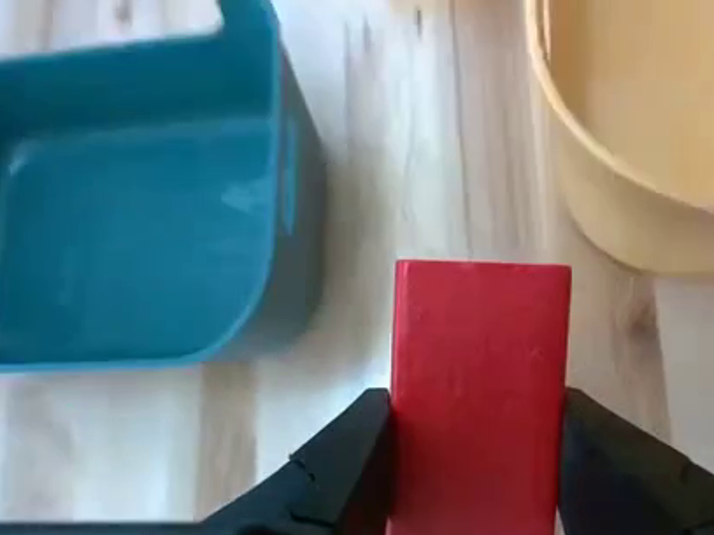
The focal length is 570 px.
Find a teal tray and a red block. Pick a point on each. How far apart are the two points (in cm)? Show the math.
Teal tray: pixel (92, 195), depth ≈ 28.5 cm
Red block: pixel (481, 313), depth ≈ 9.5 cm
Difference across the image ≈ 18.7 cm
Depth difference = 28.5 − 9.5 = 19.0 cm
Total distance = √(difference across the image² + depth difference²) = √(18.7² + 19.0²) = 26.7 cm
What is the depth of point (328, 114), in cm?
27.5
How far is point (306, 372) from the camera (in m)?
0.254
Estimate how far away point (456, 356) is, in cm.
9.5
